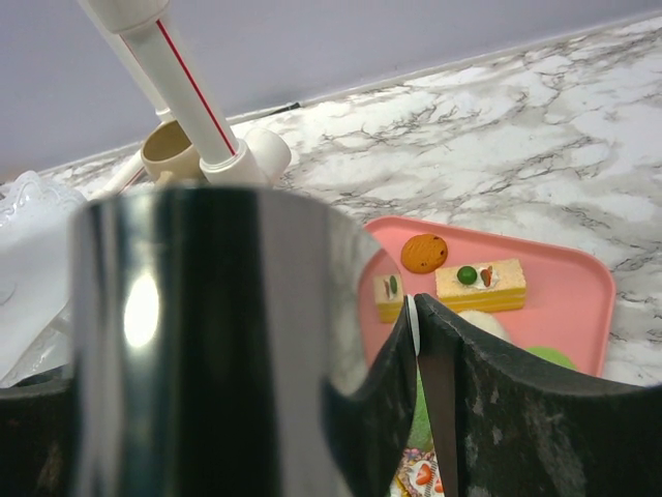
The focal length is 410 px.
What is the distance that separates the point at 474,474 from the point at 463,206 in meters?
0.346

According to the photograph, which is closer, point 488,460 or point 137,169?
point 488,460

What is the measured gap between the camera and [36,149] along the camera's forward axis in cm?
71.6

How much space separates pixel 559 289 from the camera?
1.052 feet

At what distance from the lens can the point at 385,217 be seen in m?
0.406

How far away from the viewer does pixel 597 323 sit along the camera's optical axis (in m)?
0.295

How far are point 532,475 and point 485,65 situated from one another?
570mm

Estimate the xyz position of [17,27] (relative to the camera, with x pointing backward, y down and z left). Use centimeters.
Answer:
(-54.6, -30.4, 43.1)

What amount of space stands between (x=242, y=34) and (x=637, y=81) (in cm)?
48.0

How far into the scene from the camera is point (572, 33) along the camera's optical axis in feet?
1.713

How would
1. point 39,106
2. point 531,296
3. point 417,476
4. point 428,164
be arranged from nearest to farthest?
point 417,476, point 531,296, point 428,164, point 39,106

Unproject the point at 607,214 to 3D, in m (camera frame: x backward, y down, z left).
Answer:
(-0.351, -0.032, -0.239)

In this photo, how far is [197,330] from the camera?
0.081 meters

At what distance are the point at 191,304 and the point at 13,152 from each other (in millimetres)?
866

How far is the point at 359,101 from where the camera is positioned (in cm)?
56.4

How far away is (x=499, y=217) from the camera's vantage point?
382 mm

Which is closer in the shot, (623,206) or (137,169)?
(623,206)

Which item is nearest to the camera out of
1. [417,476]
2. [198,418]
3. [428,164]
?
[198,418]

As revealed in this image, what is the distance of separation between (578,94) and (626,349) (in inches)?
11.88

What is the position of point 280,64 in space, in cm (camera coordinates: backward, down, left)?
(-58.0, -26.8, 7.7)

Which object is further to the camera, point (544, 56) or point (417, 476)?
point (544, 56)

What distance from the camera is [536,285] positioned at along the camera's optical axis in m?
0.328

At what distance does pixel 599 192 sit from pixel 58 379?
1.385ft
